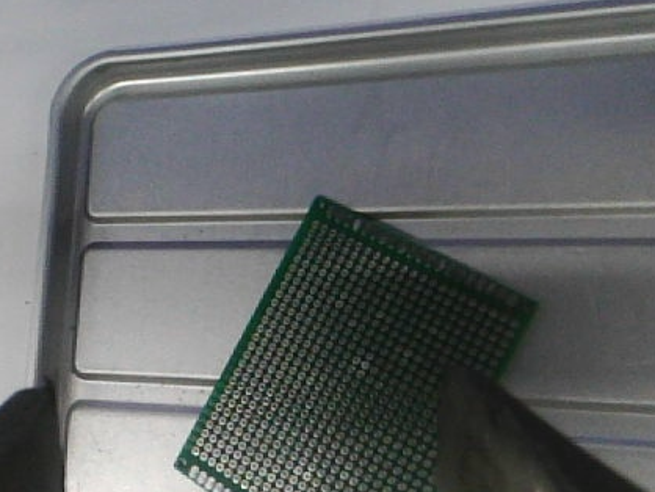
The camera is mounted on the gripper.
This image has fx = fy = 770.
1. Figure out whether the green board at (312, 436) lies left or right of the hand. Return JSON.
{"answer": "right"}
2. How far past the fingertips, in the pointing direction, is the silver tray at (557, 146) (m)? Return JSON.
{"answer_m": 0.085}
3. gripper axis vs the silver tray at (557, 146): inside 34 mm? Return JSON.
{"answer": false}
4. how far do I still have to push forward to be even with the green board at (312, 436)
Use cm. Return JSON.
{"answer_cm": 6.5}
